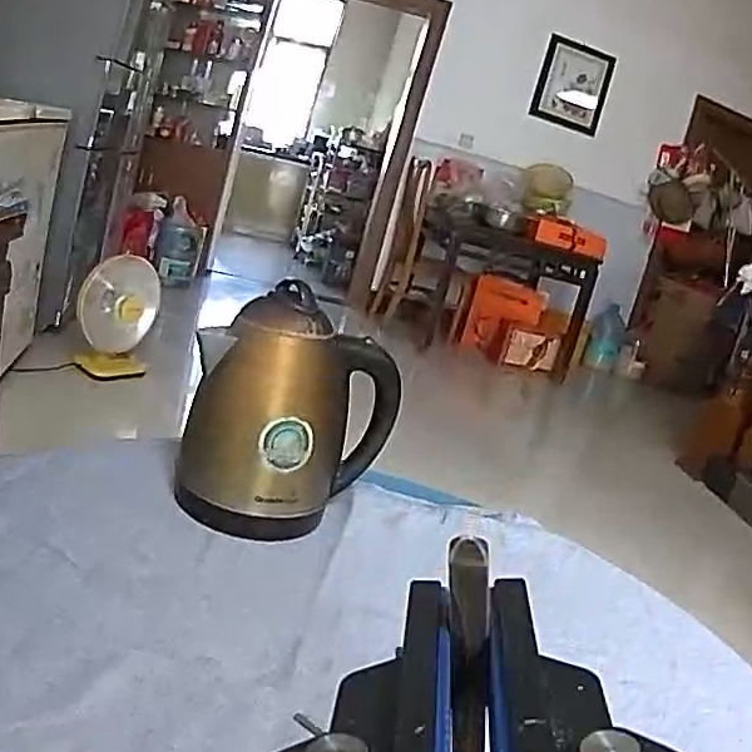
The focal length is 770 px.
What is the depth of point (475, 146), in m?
4.696
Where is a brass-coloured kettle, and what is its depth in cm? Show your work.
Location: (263, 463)
Edges: (188, 513), (338, 333)
Apparent size = √((338 - 188)² + (513 - 333)²) = 234 px
Physical size ≈ 22.6 cm
Depth = focal length · physical size / apparent size = 770 · 22.6 / 234 = 74.4 cm
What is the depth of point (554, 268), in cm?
438.0
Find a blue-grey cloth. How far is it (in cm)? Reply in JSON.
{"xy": [13, 638], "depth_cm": 46.0}
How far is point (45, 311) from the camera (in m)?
2.657
